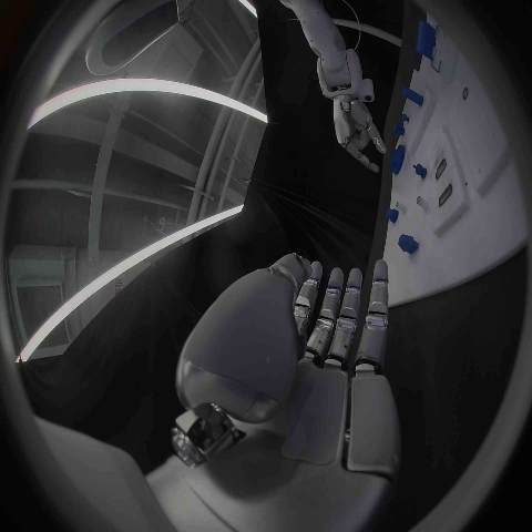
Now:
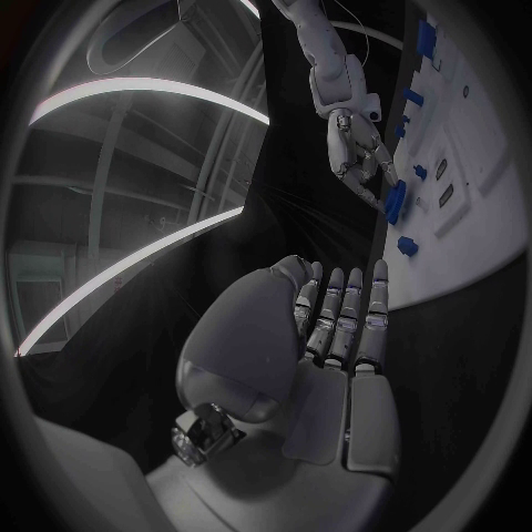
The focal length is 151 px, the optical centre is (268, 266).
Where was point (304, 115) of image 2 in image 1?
[302, 113]
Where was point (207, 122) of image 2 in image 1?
[205, 121]
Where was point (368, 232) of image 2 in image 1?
[368, 229]
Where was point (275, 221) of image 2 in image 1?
[275, 219]
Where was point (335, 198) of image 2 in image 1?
[334, 196]
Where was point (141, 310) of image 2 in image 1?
[142, 312]
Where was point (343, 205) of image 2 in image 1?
[342, 202]
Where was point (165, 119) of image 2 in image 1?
[163, 119]
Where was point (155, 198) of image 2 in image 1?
[154, 199]
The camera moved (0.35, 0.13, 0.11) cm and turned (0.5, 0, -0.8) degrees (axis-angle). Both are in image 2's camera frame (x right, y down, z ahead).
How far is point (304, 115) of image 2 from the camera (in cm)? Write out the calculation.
Same point in image 1: (302, 113)
Lens distortion: too large to triangulate
Depth by eye ≈ 118.0 cm
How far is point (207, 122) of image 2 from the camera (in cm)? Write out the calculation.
Same point in image 1: (205, 121)
Lens distortion: too large to triangulate
Depth by eye ≈ 231.3 cm
